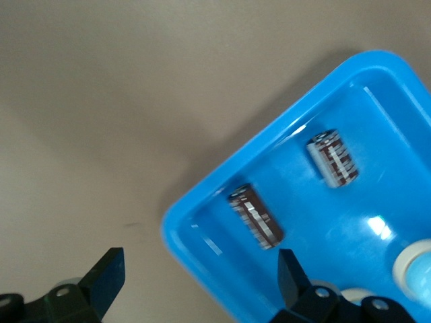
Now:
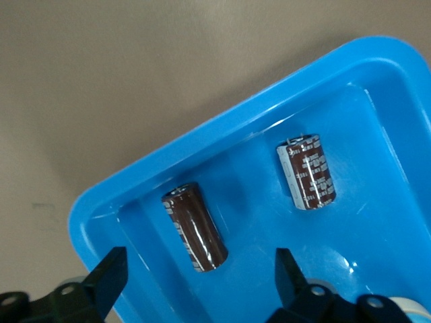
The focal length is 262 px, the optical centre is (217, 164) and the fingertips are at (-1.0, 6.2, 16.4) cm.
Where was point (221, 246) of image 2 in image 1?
[278, 226]
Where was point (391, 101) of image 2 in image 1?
[387, 93]
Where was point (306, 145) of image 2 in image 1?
[329, 140]
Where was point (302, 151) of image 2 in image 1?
[326, 145]
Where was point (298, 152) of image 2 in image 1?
[324, 146]
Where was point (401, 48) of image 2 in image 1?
[386, 57]
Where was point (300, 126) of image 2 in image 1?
[321, 124]
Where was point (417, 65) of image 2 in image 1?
[400, 66]
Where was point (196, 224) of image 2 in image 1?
[257, 214]
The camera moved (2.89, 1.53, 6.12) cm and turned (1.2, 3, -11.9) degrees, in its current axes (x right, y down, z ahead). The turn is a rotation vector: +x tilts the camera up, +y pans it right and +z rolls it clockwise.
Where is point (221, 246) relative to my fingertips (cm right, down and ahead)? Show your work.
In image 1: (278, 226)
Lens distortion: small
With the camera's turn undone = (278, 226) rotated by (-1.2, -3, 11.9) degrees = (250, 241)
Disparity in x = 250 − 221 = 29 px
Pixels from centre = 250 − 217 = 33 px
Depth = (focal length × move right − pixels from centre × move ahead) ÷ disparity = (262 × 2.89 − 33 × 6.12) ÷ 29 = (757.18 − 201.96) ÷ 29 = 555.22 ÷ 29 = 19.1 cm
Right of the camera = (x − centre x) × depth ÷ focal length = (221 − 217) × 19.1 ÷ 262 = 0.3 cm
Down from the camera = (y − centre y) × depth ÷ focal length = (246 − 164) × 19.1 ÷ 262 = 6.0 cm
From the fingertips = (right, down, depth) − fingertips = (0.3, 6.0, 19.1) − (-1.0, 6.2, 16.4) = (1.3, -0.2, 2.7) cm
Is that point where the fingertips would close? no
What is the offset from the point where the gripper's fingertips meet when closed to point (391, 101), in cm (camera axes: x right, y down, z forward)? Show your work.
In image 1: (387, 93)
Lens distortion: small
With the camera's turn undone = (387, 93) rotated by (-1.2, -3, 11.9) degrees = (377, 135)
Disparity in y = 135 − 101 = 34 px
Pixels from centre = 135 − 164 = -29 px
Depth = (focal length × move down − pixels from centre × move ahead) ÷ disparity = (262 × 1.53 − (-29) × 6.12) ÷ 34 = (400.86 − (-177.48)) ÷ 34 = 578.34 ÷ 34 = 17.0 cm
Right of the camera = (x − centre x) × depth ÷ focal length = (391 − 217) × 17.0 ÷ 262 = 11.3 cm
Down from the camera = (y − centre y) × depth ÷ focal length = (101 − 164) × 17.0 ÷ 262 = -4.1 cm
From the fingertips = (right, down, depth) − fingertips = (11.3, -4.1, 17.0) − (-1.0, 6.2, 16.4) = (12.3, -10.3, 0.6) cm
Is that point where the fingertips would close? no
